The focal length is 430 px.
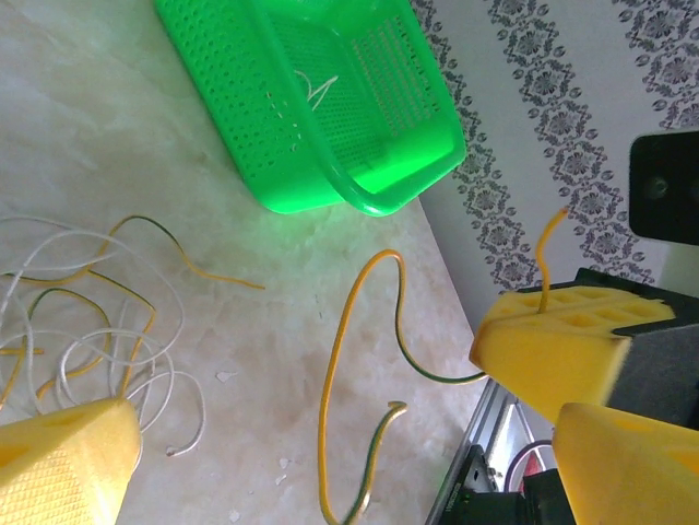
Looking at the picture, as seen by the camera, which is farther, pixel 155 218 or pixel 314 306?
pixel 314 306

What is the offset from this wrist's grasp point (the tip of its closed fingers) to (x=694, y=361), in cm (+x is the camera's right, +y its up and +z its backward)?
(10.3, 0.6, -3.2)

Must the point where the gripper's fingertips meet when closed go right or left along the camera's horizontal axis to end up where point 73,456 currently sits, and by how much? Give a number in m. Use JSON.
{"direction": "left", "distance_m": 0.047}

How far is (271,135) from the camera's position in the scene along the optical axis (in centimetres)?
28.5

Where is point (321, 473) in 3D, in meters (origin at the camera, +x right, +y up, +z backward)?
(-0.015, -0.146, -0.302)

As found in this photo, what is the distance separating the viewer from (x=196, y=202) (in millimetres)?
290

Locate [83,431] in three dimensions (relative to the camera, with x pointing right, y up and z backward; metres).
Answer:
(-0.047, -0.030, -0.076)

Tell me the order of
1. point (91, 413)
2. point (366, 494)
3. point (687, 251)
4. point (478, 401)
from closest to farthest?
point (91, 413) → point (687, 251) → point (366, 494) → point (478, 401)

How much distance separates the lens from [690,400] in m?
0.129

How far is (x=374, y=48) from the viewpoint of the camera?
0.556 metres

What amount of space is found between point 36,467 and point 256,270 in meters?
0.253

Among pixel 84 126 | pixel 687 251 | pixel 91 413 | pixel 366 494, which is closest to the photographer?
pixel 91 413

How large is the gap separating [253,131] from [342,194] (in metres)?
0.081

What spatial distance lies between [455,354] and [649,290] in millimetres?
421

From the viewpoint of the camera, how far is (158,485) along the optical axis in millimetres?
214

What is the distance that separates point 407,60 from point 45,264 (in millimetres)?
487

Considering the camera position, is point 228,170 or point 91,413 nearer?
point 91,413

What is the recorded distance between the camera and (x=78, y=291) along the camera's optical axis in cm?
21.1

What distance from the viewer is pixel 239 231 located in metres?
0.315

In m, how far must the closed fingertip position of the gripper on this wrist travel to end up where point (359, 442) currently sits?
0.278

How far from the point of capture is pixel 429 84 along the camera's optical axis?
0.545 meters

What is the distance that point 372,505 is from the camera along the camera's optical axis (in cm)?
33.8

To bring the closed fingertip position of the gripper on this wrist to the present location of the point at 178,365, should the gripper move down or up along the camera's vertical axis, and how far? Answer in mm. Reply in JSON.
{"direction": "down", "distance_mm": 22}

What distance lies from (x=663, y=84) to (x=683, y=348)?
55.9 centimetres

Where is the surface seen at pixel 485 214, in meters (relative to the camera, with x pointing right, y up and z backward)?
(0.222, 0.079, -0.666)

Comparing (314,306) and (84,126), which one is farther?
(314,306)

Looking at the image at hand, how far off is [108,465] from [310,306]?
0.270 metres
